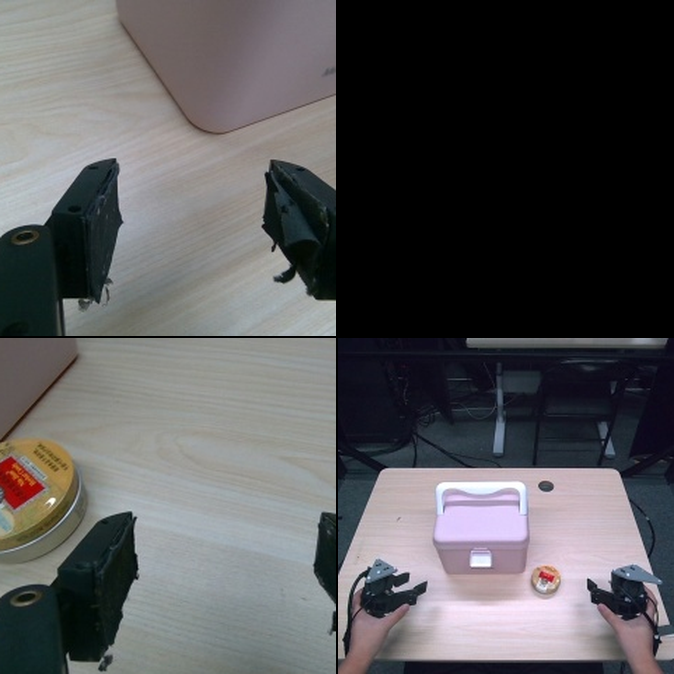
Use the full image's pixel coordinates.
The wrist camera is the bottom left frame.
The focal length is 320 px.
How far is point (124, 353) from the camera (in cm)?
27.7
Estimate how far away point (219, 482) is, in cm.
19.0
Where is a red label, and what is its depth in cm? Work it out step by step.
Pixel: (8, 498)
Opposite edges: (3, 490), (26, 469)
Size in the image = sqrt((26 - 3)^2 + (490 - 469)^2) = 31 px
Real size ≈ 1.5 cm
Distance from the camera = focal length * real size / size in the image = 320 * 1.5 / 31 = 15.5 cm
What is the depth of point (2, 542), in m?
0.15
